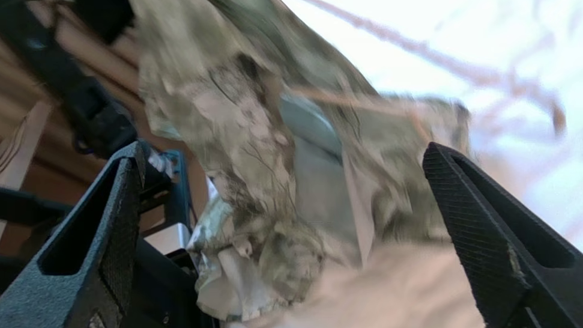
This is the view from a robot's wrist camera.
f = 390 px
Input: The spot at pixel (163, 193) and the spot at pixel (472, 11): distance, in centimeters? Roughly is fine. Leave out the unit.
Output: 58
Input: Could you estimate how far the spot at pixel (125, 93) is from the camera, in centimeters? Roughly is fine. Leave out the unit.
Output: 156
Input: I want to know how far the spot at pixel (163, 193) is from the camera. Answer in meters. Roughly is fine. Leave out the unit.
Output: 0.72
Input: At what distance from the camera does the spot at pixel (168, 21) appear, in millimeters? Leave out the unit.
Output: 247
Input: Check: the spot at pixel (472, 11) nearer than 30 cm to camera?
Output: No
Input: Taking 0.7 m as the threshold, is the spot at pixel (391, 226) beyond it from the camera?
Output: No
